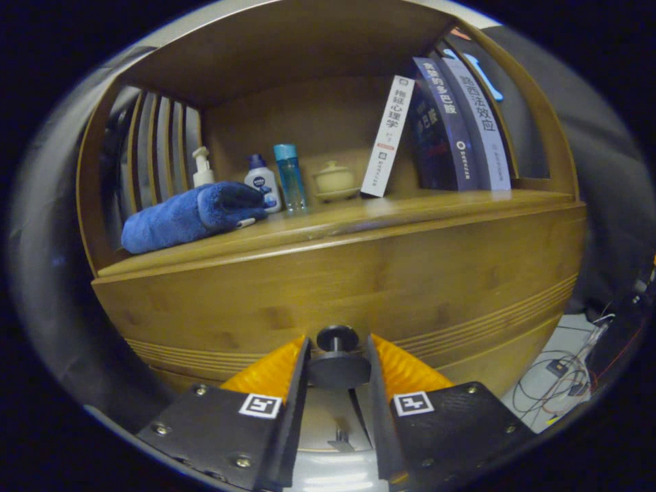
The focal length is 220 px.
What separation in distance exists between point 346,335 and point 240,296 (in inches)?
2.74

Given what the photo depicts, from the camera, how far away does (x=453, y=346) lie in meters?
0.132

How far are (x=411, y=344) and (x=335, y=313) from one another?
62mm

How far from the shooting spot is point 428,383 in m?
0.073

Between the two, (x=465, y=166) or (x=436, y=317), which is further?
(x=465, y=166)

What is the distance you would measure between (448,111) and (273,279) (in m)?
0.312

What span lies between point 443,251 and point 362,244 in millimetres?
47

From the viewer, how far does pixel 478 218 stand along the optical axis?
111 millimetres

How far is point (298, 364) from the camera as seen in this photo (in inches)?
3.91

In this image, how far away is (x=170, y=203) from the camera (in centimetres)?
19.3

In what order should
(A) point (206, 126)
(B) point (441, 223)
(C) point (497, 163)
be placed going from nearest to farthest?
(B) point (441, 223)
(C) point (497, 163)
(A) point (206, 126)

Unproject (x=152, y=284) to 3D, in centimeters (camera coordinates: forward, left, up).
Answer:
(12.7, 13.3, -3.1)

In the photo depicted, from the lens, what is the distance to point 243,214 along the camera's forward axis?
245 mm

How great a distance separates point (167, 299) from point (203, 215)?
0.326 ft

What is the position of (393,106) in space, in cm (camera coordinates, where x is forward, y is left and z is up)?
(26.0, -9.2, 23.9)

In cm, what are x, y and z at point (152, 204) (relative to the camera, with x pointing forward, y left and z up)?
(27.0, 28.1, 7.9)

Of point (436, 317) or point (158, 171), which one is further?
point (158, 171)

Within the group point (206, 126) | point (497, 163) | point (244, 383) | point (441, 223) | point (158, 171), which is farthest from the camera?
point (206, 126)

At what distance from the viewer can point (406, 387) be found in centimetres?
7.3

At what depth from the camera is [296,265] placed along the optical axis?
118 millimetres

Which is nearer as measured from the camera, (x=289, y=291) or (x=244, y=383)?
(x=244, y=383)

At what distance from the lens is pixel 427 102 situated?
23.8cm

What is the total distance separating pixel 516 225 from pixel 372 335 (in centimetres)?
12.7
